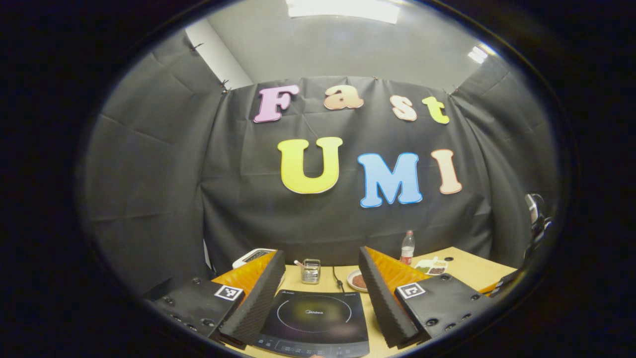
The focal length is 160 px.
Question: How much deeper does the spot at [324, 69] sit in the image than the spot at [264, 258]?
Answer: Roughly 159.0cm

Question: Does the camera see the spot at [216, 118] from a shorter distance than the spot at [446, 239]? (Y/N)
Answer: N

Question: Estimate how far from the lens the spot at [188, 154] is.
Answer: Roughly 67.2cm

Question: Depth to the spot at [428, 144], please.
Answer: Roughly 79.4cm

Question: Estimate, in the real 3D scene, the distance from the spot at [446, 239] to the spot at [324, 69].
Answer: Roughly 256.0cm

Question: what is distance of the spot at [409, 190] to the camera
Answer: Roughly 76.7cm

